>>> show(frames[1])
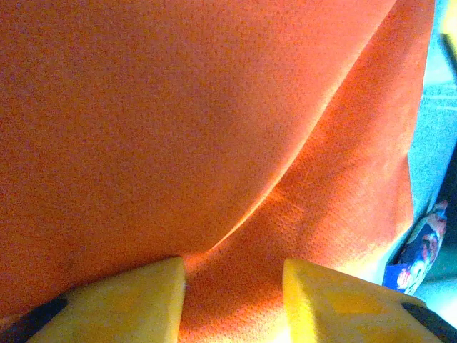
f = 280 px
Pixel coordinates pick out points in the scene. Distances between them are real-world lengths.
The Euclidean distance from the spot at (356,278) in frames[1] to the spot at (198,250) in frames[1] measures 2.0in.
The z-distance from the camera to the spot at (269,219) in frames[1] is 4.4in.
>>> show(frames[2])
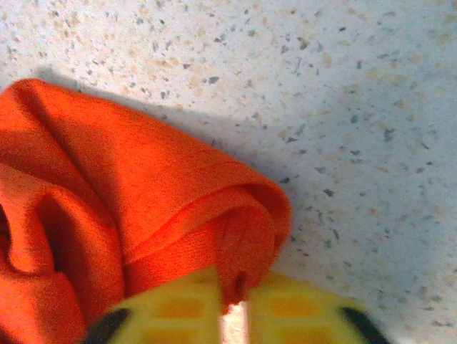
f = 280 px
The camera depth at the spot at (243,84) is 3.6in.
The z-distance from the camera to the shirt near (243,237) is 3.3in.
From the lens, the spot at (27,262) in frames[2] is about 3.7in away.
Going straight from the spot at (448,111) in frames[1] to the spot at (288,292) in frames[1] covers 15.2in.
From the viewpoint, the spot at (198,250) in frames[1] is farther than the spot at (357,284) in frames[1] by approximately 1.1in.
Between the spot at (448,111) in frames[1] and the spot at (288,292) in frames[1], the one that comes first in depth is the spot at (288,292) in frames[1].
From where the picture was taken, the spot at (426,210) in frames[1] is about 17.5in away.
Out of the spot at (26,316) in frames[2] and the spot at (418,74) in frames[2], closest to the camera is the spot at (418,74) in frames[2].
